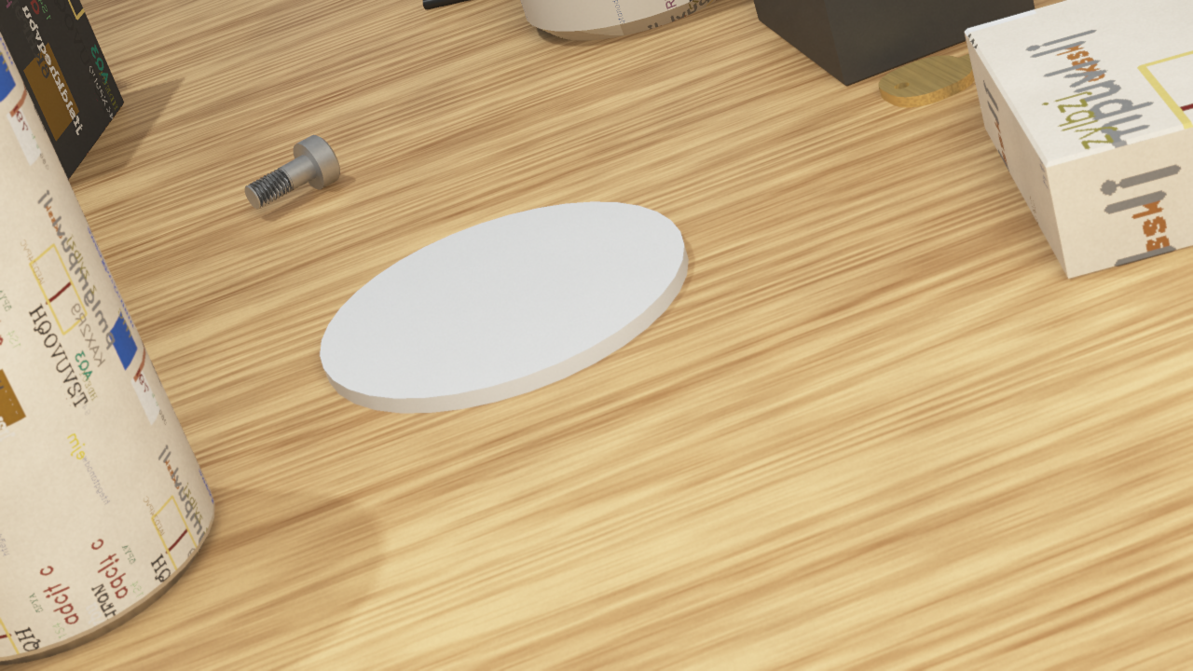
If I'm looking through this camera, how far away is the bolt @ (x=297, y=172)? Reply in plain English.
Answer:
The z-distance from the camera to the bolt @ (x=297, y=172) is 56.3 cm.
What's the camera depth reading for the coaster @ (x=504, y=308)? Reply in plain English.
Answer:
Along the camera's viewing axis, the coaster @ (x=504, y=308) is 45.4 cm out.
Roughly how far is the bolt @ (x=297, y=172) from the coaster @ (x=504, y=308) in the actual scene? Reply in plain English.
Answer:
The straight-line distance between the bolt @ (x=297, y=172) and the coaster @ (x=504, y=308) is 13.3 cm.
Measure the key @ (x=926, y=81) to the spot at (x=349, y=52), straight line. Reply in plain English.
Answer:
The direct distance between the key @ (x=926, y=81) and the spot at (x=349, y=52) works out to 25.4 cm.
Please tell me the depth of the key @ (x=926, y=81) as seen from the camera. Reply in plain English.
Answer:
The estimated depth of the key @ (x=926, y=81) from the camera is 50.1 cm.
